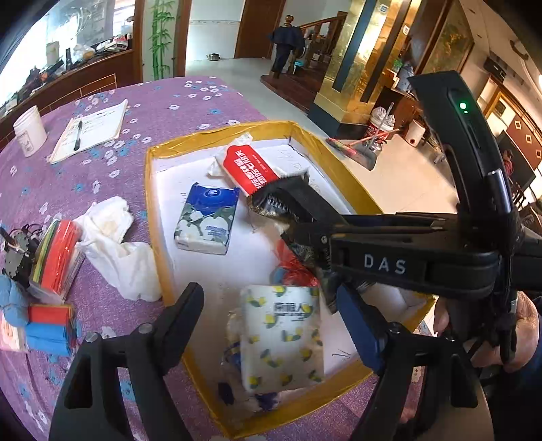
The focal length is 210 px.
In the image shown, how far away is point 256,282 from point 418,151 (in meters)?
3.642

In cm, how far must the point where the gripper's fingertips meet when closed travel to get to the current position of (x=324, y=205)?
7.1

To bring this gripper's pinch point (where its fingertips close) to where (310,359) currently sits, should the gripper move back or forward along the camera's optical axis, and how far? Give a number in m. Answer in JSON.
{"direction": "back", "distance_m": 0.028}

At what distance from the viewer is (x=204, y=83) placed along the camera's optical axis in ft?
1.518

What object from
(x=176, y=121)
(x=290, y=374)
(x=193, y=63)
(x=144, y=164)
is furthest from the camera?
(x=193, y=63)

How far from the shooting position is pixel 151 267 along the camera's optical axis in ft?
0.529

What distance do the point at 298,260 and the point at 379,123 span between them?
225.3cm

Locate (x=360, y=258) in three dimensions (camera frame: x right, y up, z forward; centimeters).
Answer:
(4.0, -1.3, 8.7)

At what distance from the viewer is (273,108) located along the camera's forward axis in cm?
205.9

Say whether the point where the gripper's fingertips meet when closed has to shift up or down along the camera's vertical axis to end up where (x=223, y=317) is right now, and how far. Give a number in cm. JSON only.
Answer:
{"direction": "down", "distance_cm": 4.4}

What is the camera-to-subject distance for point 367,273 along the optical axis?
8.5cm

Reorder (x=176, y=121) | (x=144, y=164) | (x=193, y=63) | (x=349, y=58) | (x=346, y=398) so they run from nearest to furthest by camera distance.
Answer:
(x=346, y=398), (x=144, y=164), (x=176, y=121), (x=349, y=58), (x=193, y=63)

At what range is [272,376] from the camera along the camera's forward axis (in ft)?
0.314

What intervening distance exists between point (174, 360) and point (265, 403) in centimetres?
9.9

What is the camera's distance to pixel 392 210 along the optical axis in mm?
1499

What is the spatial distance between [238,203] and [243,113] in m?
0.243

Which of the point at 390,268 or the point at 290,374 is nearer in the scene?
the point at 390,268

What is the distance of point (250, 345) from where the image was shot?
0.102 meters

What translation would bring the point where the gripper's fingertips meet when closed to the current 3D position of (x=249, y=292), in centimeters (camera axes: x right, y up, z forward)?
(-1.2, -0.1, -1.5)

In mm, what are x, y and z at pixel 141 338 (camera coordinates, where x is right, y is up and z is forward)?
(-50, -42, 61)

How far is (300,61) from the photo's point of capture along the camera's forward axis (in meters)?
2.508

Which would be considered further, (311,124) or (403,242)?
(311,124)

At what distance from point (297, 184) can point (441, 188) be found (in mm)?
3055

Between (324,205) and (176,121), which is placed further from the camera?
(176,121)

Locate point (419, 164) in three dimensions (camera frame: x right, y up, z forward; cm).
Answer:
(208.8, 90.1, 226.5)

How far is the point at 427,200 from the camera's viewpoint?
5.861ft

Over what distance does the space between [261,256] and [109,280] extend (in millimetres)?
158
